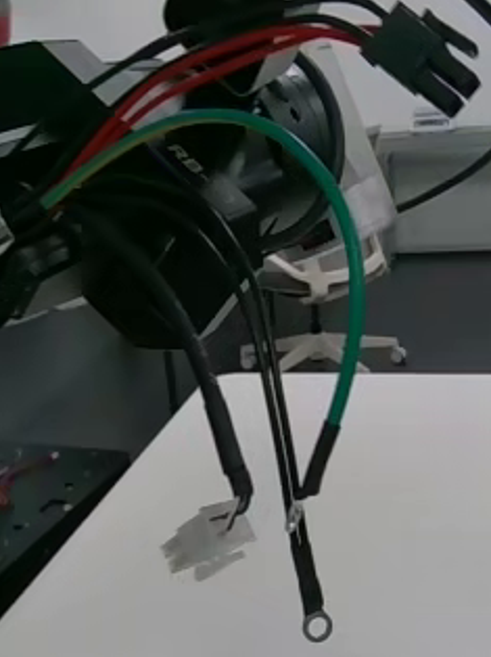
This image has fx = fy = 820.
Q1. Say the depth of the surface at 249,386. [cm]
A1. I'd say 120.0 centimeters.

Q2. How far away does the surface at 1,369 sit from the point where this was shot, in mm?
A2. Close to 3897 millimeters.

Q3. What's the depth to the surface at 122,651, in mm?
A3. About 629 millimeters from the camera.

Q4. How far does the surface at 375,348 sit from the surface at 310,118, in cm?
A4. About 325.5 centimeters.

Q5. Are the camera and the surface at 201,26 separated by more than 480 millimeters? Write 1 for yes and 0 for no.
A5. 0

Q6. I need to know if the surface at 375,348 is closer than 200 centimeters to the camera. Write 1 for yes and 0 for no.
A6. 0

